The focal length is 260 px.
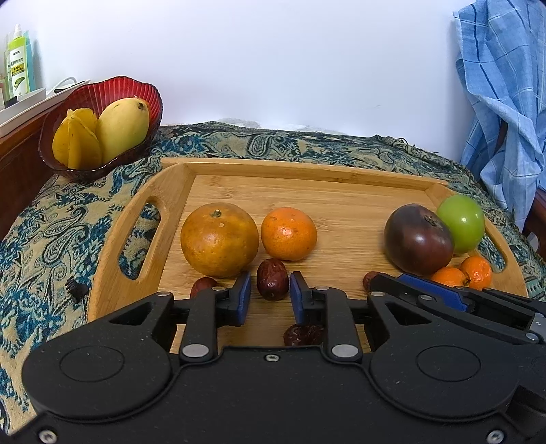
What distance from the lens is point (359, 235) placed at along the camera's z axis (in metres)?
0.22

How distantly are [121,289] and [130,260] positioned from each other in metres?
0.05

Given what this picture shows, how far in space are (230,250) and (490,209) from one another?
1.453ft

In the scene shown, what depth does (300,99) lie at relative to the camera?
0.52m

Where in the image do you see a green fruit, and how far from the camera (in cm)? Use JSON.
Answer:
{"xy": [461, 224], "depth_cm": 18.3}

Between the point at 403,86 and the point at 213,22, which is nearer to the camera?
the point at 213,22

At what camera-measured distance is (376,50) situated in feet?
1.45

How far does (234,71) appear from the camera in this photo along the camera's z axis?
0.47 metres

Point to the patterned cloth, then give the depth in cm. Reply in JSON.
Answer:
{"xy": [61, 222], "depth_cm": 21.6}

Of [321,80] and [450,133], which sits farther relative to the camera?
[450,133]

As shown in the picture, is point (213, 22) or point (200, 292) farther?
point (213, 22)

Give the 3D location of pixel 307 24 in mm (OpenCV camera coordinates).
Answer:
(74, -388, 410)

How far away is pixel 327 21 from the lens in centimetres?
40.4

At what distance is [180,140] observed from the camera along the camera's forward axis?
1.127ft

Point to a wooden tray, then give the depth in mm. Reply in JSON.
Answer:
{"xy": [307, 171], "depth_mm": 284}

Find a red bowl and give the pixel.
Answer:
(150, 99)

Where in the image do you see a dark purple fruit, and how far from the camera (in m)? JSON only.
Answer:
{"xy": [418, 239], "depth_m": 0.168}

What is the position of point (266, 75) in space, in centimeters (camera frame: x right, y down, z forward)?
(-1.0, -29.2, 47.9)

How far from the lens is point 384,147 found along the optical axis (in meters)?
0.46

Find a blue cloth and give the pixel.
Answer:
(505, 96)

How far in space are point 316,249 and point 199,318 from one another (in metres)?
0.14

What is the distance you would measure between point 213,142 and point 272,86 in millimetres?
238

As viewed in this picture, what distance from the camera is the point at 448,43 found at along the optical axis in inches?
15.85
